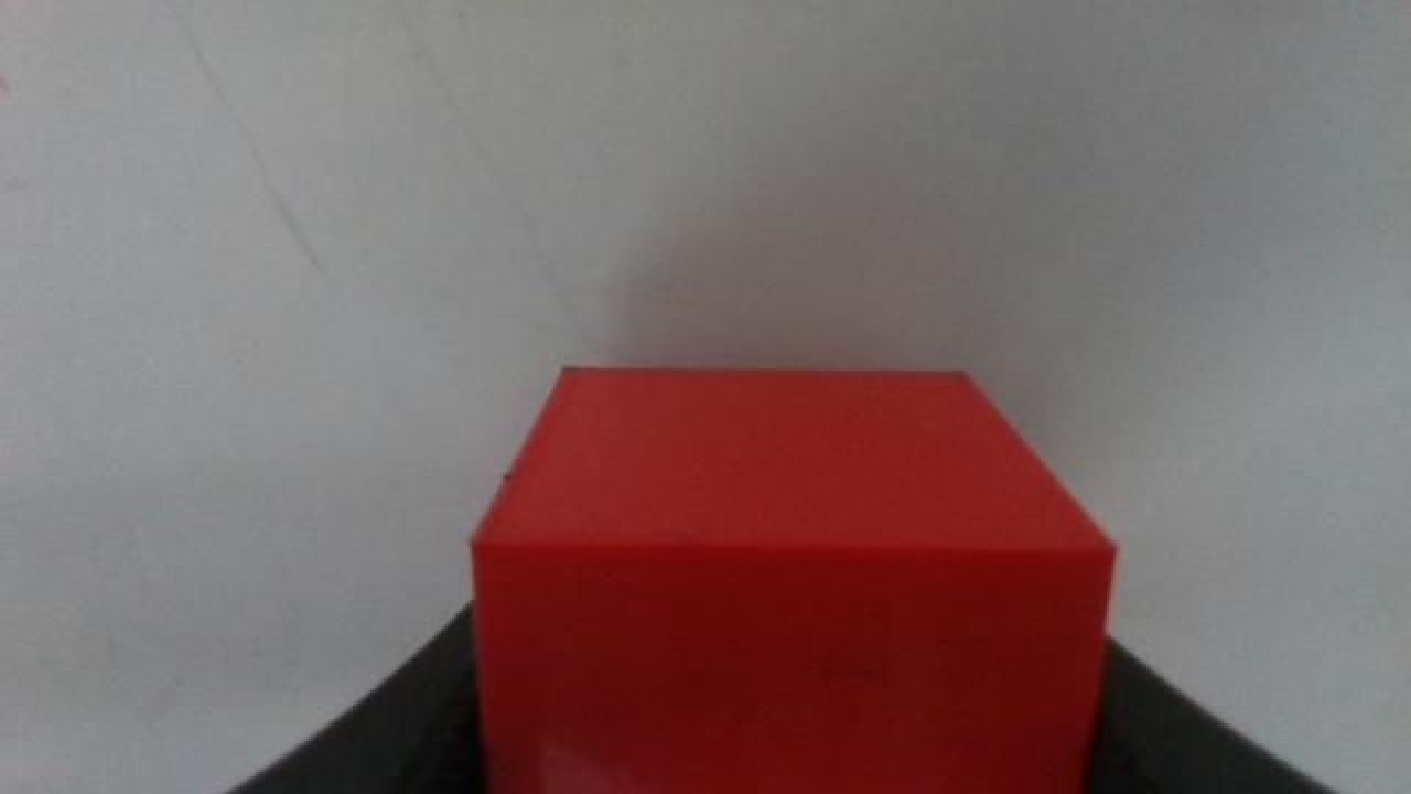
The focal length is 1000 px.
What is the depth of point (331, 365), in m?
0.133
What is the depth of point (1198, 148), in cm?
12.6
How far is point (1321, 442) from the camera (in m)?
0.136
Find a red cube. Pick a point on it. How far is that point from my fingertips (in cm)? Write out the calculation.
Where the fingertips would meet: pixel (761, 661), depth ≈ 11.9 cm
Red cube: pixel (790, 554), depth ≈ 8.0 cm
Ahead = object depth - fingertip depth = 8.0 - 11.9 = -3.9 cm
Right of the fingertips ≈ 0.0 cm
Down from the fingertips ≈ -1.9 cm
Straight-line distance = √(ahead² + right² + down²) = √((-3.9)² + 0.0² + (-1.9)²) = 4.3 cm
